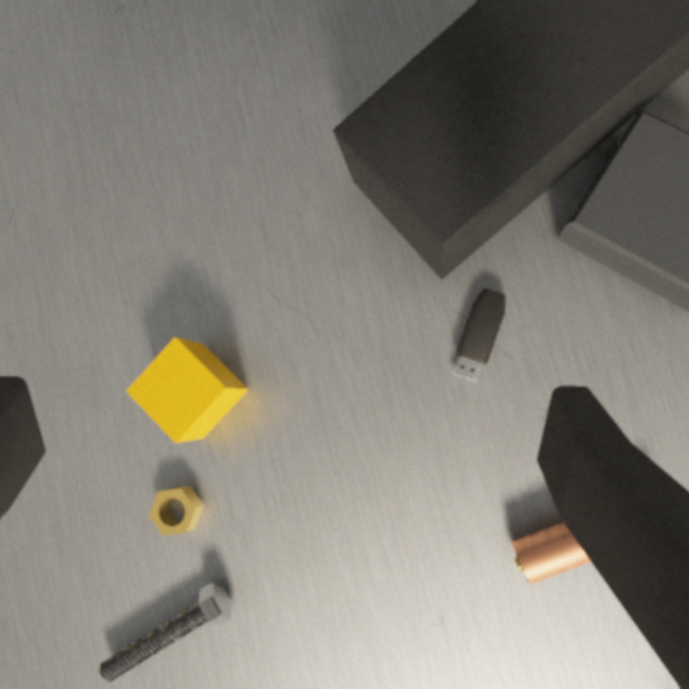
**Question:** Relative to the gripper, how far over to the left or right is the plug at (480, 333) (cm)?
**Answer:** right 5.8

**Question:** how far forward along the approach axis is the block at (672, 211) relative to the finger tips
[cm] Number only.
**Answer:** 9.6

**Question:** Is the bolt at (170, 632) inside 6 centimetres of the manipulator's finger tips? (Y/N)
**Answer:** N

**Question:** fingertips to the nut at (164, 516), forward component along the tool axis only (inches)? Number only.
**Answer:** 2.8

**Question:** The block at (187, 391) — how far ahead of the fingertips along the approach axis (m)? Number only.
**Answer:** 0.079

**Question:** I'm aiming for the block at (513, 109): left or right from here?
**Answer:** right

